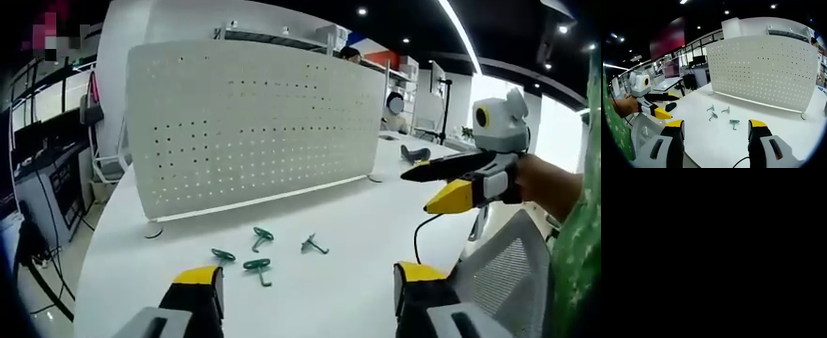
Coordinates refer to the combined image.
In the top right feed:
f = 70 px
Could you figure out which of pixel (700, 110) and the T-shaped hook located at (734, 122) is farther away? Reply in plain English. Pixel (700, 110), it's more distant.
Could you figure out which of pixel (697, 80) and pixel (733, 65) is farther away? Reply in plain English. Pixel (697, 80), it's more distant.
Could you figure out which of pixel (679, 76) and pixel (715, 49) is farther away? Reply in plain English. Pixel (679, 76), it's more distant.
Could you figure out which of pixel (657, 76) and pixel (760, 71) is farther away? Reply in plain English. Pixel (657, 76), it's more distant.
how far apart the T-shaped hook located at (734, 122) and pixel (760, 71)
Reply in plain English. It comes to 27.1 cm.
